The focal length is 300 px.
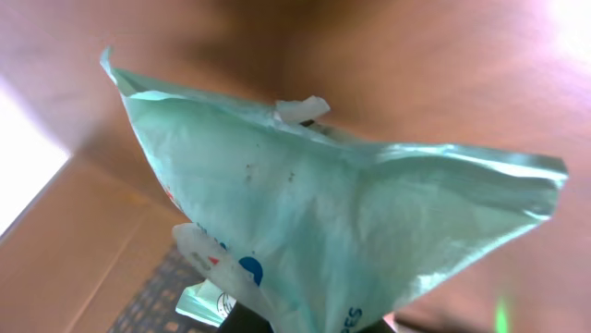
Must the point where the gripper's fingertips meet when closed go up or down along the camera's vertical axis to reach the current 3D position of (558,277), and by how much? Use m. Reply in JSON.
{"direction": "down", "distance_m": 0.024}

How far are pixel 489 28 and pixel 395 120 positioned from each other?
0.045 m

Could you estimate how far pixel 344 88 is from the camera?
11.1 centimetres

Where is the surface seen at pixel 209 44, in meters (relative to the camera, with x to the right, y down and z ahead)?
(-0.035, -0.050, 0.125)

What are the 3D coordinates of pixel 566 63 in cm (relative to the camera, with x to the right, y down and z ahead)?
(6.5, -2.4, 7.1)

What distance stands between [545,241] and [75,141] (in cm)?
57.5

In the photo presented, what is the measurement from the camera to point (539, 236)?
0.133 metres

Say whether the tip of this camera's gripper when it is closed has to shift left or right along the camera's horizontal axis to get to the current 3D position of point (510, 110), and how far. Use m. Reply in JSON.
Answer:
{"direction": "right", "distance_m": 0.064}

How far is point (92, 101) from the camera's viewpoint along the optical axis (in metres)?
0.260

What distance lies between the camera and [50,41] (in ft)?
0.638

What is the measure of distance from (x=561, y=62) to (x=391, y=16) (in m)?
0.042

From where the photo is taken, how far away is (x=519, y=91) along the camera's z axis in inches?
3.21

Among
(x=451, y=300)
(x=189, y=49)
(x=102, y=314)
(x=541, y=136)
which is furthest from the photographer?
(x=102, y=314)

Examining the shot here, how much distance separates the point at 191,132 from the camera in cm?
11.1

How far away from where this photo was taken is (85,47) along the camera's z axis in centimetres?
17.9

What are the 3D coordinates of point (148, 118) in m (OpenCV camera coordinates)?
(-0.055, -0.018, 0.114)

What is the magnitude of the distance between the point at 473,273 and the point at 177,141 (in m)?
0.206

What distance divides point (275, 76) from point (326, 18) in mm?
38

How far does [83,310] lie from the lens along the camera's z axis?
59.4cm

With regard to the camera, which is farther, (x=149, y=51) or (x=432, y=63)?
(x=149, y=51)

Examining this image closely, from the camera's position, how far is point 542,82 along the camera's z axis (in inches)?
3.03

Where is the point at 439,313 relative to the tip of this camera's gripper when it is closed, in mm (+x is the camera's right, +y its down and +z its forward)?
(164, 130, 238)

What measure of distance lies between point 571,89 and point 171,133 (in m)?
0.122

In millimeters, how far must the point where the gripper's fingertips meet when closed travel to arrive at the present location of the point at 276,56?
78

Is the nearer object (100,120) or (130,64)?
(130,64)

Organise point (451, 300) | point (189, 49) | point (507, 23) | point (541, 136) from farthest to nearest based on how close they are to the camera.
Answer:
1. point (451, 300)
2. point (189, 49)
3. point (541, 136)
4. point (507, 23)

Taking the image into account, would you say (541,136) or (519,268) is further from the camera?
(519,268)
